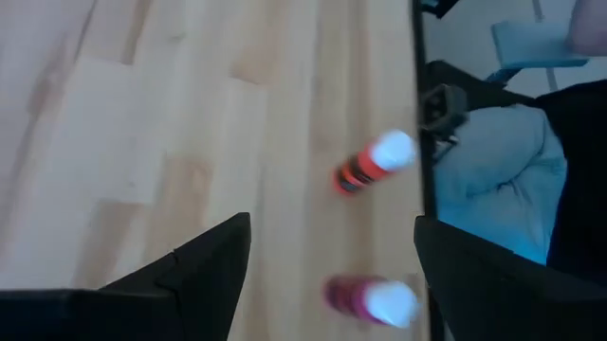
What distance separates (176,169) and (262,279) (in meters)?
0.126

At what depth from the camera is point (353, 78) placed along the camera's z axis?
14.51 inches

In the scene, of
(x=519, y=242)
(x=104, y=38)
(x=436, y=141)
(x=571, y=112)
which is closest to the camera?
(x=104, y=38)

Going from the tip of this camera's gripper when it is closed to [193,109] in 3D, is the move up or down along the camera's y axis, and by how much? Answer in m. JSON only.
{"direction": "up", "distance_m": 0.081}

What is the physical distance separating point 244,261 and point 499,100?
870 mm

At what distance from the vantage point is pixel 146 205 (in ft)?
0.852

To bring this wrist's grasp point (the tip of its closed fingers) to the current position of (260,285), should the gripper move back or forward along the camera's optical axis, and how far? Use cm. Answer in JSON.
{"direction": "forward", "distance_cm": 16.3}

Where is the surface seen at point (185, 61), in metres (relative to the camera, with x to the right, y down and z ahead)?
(-0.121, -0.112, 0.306)

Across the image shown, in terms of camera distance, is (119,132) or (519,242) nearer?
(119,132)

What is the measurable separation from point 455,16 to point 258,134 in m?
1.349

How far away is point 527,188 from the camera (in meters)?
0.584

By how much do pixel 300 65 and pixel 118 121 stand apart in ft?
0.636

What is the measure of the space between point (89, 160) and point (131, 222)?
6.3cm

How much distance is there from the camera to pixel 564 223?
570mm

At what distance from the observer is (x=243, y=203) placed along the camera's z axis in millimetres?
287

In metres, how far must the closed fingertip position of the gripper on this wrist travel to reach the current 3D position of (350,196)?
0.218

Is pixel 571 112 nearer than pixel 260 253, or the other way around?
pixel 260 253

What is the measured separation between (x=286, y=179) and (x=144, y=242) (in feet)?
0.448

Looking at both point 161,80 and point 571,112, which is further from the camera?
point 571,112

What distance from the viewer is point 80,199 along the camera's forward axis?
0.245 m

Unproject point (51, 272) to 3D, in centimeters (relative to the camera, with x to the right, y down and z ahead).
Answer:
(-19.0, 7.4, 22.7)

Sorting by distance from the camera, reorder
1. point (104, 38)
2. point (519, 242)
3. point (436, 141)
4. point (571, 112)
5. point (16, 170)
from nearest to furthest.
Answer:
point (16, 170) < point (104, 38) < point (436, 141) < point (519, 242) < point (571, 112)

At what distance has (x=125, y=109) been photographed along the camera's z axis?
27.5 centimetres

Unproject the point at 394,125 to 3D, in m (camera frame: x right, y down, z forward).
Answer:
(0.105, -0.057, 0.369)

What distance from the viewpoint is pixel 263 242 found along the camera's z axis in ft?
0.928

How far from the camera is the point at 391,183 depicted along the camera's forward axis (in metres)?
0.345

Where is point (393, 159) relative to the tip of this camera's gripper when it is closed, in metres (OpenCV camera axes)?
(0.056, -0.030, 0.126)
